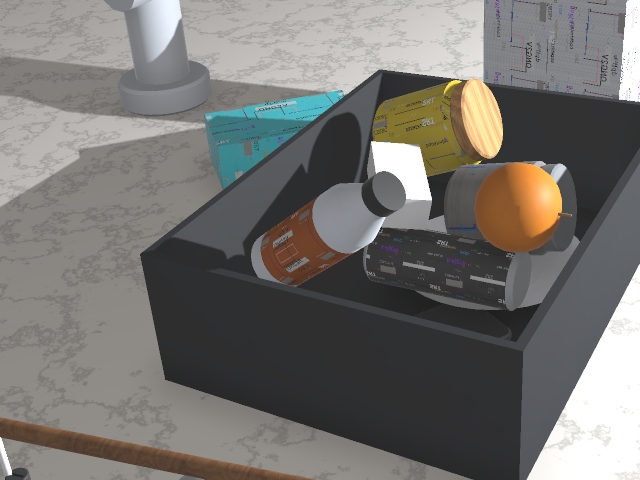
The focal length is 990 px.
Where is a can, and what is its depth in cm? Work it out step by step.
Pixel: (448, 266)
Edge pixels: (440, 295), (453, 234)
Size in the image = √((453 − 440)² + (295 − 234)²) = 62 px
Actual size ≈ 5.2 cm
Depth = focal length × actual size / size in the image = 990 × 5.2 / 62 = 83.0 cm
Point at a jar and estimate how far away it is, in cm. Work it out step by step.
Pixel: (444, 124)
Edge pixels: (394, 142), (499, 112)
Size in the image = √((499 − 394)² + (142 − 112)²) = 109 px
Actual size ≈ 10.3 cm
Depth = focal length × actual size / size in the image = 990 × 10.3 / 109 = 93.6 cm
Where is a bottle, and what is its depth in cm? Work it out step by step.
Pixel: (327, 229)
Edge pixels: (311, 202), (347, 256)
Size in the image = √((347 − 311)² + (256 − 202)²) = 65 px
Actual size ≈ 4.8 cm
Depth = focal length × actual size / size in the image = 990 × 4.8 / 65 = 73.1 cm
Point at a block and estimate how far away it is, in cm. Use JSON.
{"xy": [411, 177], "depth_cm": 84.5}
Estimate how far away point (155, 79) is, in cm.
128.0
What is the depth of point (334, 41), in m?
1.479
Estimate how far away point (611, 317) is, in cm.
82.6
